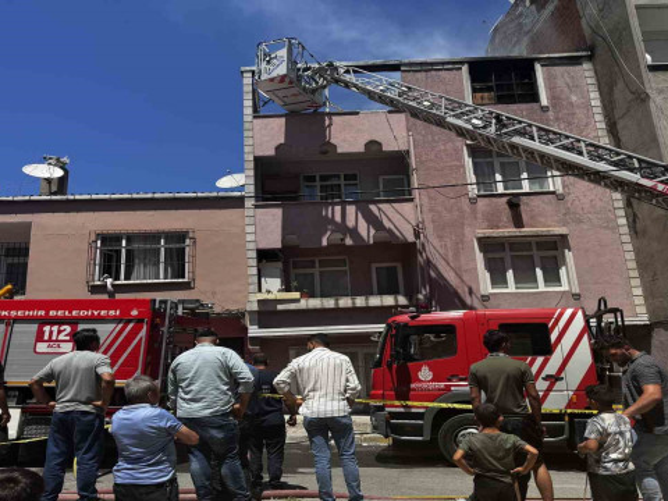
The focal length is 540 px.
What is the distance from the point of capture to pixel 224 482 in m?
4.83

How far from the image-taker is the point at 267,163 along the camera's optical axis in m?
17.9

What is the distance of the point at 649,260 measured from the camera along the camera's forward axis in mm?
15572

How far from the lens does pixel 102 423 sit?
18.8 ft

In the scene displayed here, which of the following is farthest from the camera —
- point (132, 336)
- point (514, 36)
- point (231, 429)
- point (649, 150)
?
point (514, 36)

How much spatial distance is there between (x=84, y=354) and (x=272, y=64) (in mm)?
12940

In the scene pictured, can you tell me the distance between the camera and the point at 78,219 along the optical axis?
57.1ft

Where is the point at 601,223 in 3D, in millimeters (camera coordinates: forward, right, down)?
(16386, 8134, -824)

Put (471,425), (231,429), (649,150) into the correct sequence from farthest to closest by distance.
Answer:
(649,150) > (471,425) > (231,429)

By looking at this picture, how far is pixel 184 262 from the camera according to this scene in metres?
17.3

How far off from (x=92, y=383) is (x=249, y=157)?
12294 mm

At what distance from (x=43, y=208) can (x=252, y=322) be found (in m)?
7.87

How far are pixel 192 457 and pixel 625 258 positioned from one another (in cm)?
1513

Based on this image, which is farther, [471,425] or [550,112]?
[550,112]

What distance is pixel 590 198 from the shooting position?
16578 mm

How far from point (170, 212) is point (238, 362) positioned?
13.3 meters

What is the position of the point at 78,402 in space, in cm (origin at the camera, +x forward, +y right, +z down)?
(562, -261, 156)

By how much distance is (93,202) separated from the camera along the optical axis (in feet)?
57.7

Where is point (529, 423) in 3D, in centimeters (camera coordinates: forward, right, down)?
(538, 195, 172)

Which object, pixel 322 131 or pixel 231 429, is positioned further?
pixel 322 131

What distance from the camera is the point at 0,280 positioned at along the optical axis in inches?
713

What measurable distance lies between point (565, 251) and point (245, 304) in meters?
9.79
